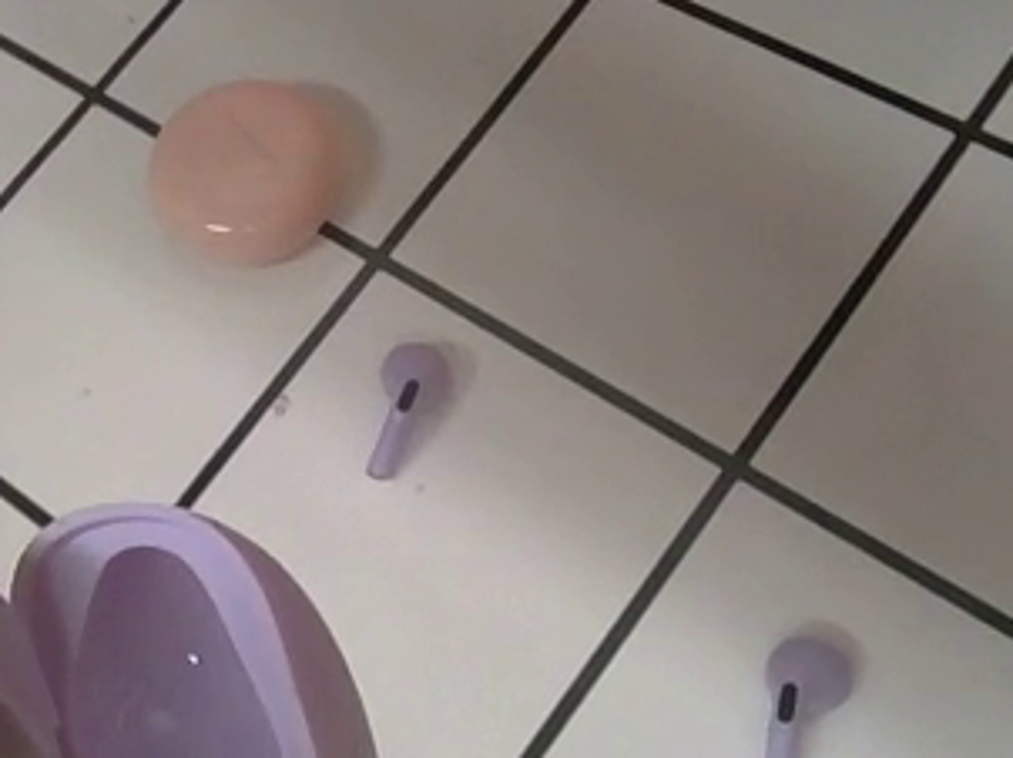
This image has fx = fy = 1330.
### Is the pink case at [253, 169] too wide for fingers limited to a 0.9 inches opening? Return a boolean.
True

### Which side of the image should the pink case at [253, 169] move toward to become horizontally centred?
right

